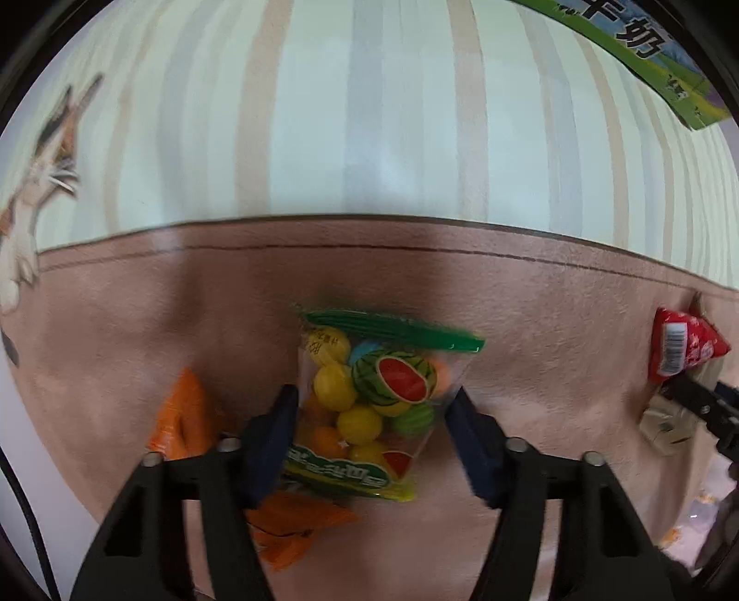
the spot at pixel (x=513, y=152) z-depth:
3.5 inches
the spot at pixel (x=513, y=152) / the spot at pixel (x=521, y=115) distance:
0.8 inches
the spot at pixel (x=258, y=305) camera depth:
4.4 inches
line length the spot at pixel (x=480, y=314) to the spot at pixel (x=536, y=125):
3.4 inches
